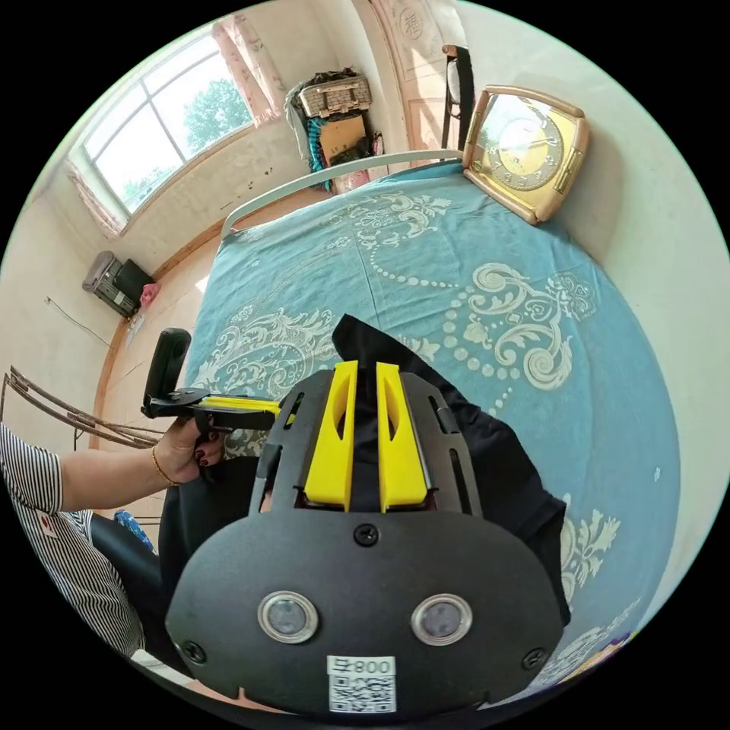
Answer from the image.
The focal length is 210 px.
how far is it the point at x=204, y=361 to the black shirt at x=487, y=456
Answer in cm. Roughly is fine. 54 cm
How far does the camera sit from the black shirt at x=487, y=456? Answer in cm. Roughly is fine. 21 cm
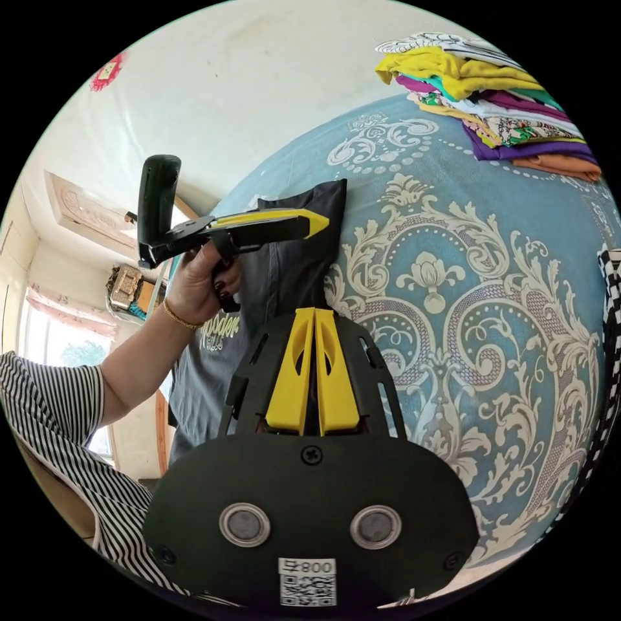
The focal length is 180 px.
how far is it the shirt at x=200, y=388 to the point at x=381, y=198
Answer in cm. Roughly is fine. 48 cm
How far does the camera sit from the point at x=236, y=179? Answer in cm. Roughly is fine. 68 cm
